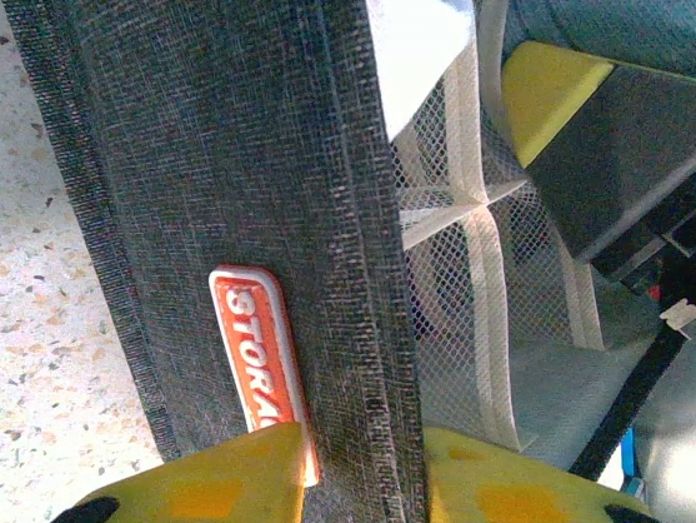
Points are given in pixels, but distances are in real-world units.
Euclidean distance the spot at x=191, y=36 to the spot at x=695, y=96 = 11.9 cm
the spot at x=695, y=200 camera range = 13.5 cm
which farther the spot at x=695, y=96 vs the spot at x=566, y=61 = The spot at x=566, y=61
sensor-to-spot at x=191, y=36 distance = 8.0 cm
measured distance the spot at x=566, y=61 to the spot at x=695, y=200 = 5.4 cm
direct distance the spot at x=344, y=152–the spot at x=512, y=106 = 11.2 cm
